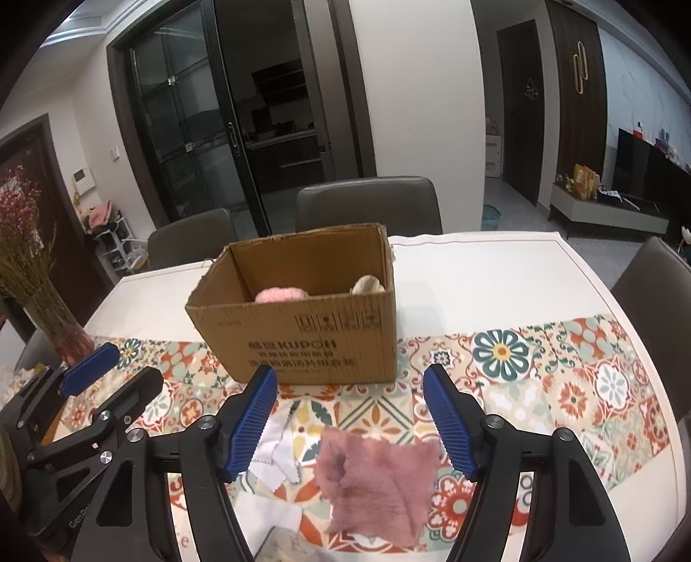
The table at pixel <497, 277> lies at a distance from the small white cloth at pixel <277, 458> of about 467 millimetres.
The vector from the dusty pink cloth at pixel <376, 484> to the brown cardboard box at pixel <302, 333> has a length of 170 millimetres.
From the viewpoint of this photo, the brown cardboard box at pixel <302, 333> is 266 millimetres away.
